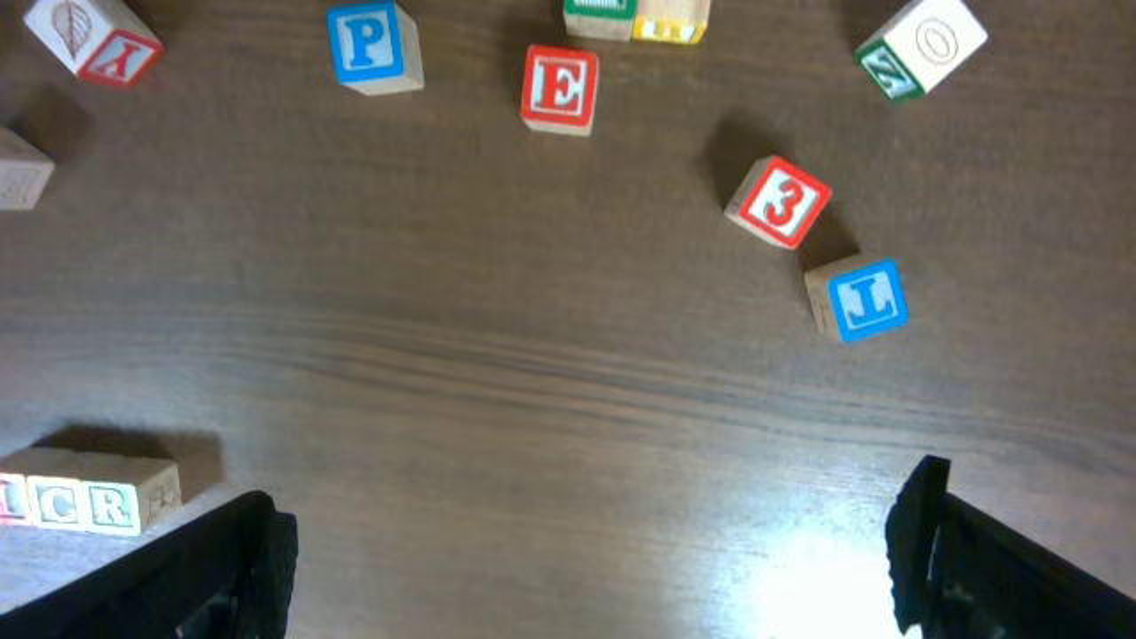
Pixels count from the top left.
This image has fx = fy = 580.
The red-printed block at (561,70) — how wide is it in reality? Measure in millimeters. 30
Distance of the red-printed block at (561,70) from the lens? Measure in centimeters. 24.3
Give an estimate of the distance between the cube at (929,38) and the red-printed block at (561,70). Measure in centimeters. 15.0
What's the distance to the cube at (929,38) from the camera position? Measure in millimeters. 233
